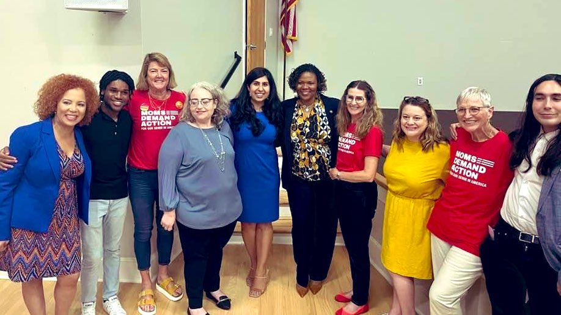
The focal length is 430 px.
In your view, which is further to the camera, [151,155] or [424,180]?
[151,155]

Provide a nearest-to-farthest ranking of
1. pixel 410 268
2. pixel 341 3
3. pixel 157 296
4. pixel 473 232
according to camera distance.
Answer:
pixel 473 232 < pixel 410 268 < pixel 157 296 < pixel 341 3

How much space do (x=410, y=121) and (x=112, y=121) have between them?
59.1 inches

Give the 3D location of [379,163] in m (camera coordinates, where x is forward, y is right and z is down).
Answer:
(3.49, 0.82, 0.05)

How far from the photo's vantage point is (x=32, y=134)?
5.92 ft

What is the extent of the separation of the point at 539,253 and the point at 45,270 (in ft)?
6.60

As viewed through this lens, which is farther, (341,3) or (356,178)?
(341,3)

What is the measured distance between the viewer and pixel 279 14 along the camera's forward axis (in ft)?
21.6

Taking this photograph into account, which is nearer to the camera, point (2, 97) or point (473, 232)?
point (473, 232)

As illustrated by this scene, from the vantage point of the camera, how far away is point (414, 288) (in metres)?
2.38

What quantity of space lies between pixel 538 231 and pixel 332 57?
5.49 meters

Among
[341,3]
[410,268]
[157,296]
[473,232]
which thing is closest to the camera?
[473,232]

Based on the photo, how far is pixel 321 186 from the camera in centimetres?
248

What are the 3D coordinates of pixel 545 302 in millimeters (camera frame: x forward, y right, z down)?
(1499, 934, 512)

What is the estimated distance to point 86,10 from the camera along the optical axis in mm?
2430

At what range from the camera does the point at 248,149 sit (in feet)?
7.93

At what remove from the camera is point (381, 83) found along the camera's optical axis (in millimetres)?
6746

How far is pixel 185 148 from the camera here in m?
2.09

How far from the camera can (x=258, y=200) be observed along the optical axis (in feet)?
8.22

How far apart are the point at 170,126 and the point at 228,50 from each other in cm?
259

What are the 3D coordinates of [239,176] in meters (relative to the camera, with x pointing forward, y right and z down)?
(2.46, -0.23, 0.11)

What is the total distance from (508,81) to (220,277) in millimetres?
5791

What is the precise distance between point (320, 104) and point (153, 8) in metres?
1.27
